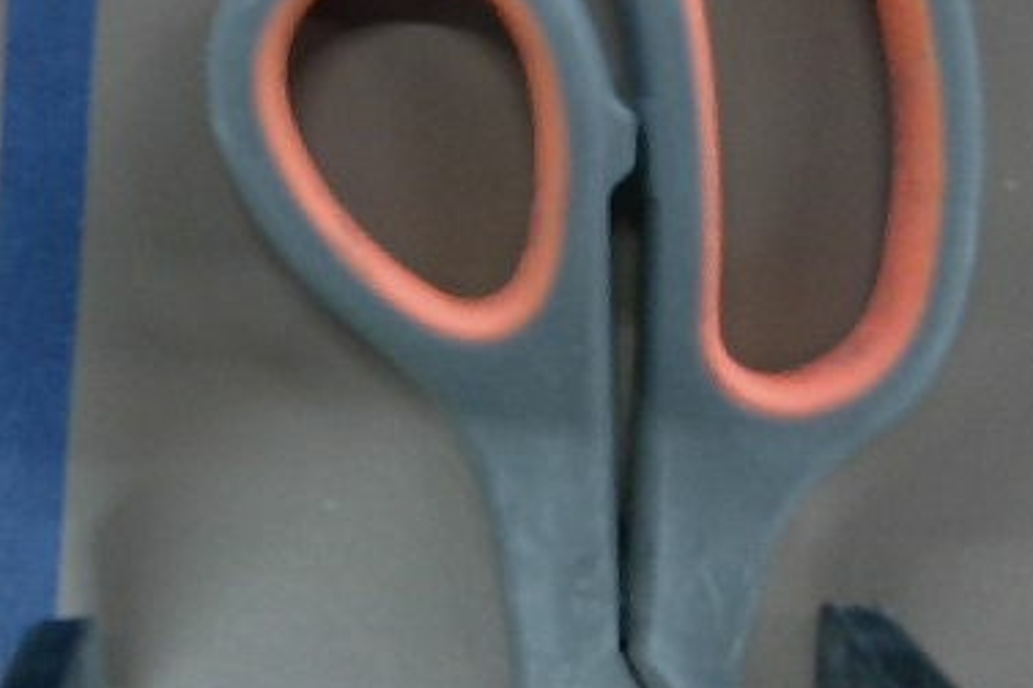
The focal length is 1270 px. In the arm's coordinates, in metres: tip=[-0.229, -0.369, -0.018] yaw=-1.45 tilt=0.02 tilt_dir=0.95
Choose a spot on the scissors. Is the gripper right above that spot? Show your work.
Scissors: pixel (634, 560)
Going straight down, the gripper lands at: (451, 654)
Offset right in the image: about 0.020 m
Offset up in the image: about 0.018 m
Image right, in the arm's axes = (cos(yaw), sin(yaw)) = (cos(-1.45), sin(-1.45)) = (0.121, -0.993)
Image up, in the arm's axes = (-sin(yaw), cos(yaw)) = (0.993, 0.121)
Move = offset right * image right + offset up * image up = 0.020 * (0.121, -0.993) + 0.018 * (0.993, 0.121) = (0.020, -0.018) m
Goal = tip + move = (-0.229, -0.369) + (0.020, -0.018) = (-0.209, -0.387) m
Distance to move = sqrt(0.020^2 + (-0.018)^2) = 0.027 m
Lined up (within 0.02 m)? 0.027 >= 0.02, so no
